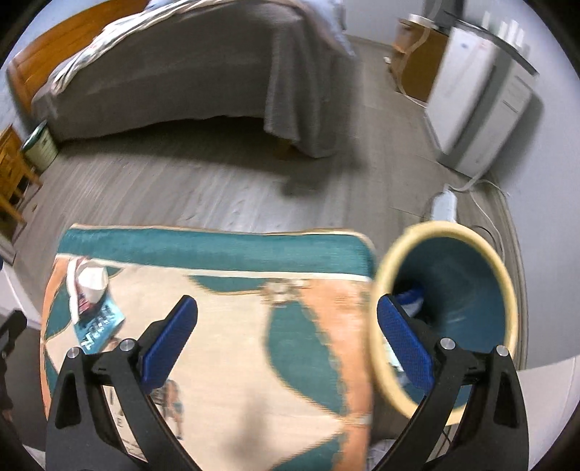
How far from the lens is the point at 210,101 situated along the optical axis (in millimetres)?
508

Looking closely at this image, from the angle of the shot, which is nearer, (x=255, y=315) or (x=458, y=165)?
(x=255, y=315)

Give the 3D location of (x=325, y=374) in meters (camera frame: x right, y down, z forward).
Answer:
(0.035, 0.136, 0.186)

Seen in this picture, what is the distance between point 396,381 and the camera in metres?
0.159

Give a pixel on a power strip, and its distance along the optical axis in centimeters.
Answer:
(444, 204), 54.0 centimeters

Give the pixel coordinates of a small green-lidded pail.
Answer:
[39,144]

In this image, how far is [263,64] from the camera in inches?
15.57

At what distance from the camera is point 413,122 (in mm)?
848

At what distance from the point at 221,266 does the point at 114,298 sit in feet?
0.533

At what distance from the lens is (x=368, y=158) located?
0.682 metres

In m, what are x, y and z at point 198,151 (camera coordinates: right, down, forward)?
(-0.311, -0.290, 0.680)

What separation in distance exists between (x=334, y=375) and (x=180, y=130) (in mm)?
928

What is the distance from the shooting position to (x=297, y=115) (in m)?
0.497

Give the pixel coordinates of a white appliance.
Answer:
(482, 101)

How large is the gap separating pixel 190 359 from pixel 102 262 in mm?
189

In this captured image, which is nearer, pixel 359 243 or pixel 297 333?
pixel 297 333

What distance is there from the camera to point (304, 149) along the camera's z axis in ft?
2.065

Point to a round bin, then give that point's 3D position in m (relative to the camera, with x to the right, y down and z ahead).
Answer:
(435, 226), at (0.186, -0.012, 0.242)

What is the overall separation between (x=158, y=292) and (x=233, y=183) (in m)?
0.441

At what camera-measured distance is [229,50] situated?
1.246 feet

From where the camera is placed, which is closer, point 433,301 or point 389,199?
point 433,301
